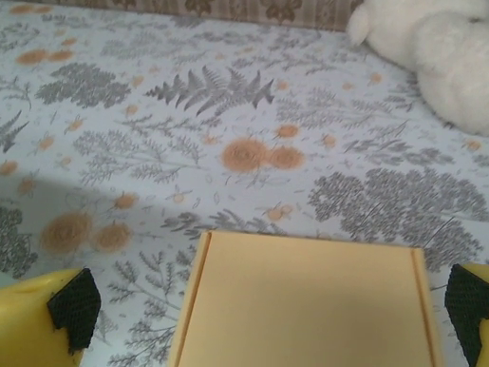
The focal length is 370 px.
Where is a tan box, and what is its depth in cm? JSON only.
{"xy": [275, 303], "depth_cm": 22.7}
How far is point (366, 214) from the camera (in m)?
0.321
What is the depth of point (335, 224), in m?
0.314
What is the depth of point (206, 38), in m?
0.542
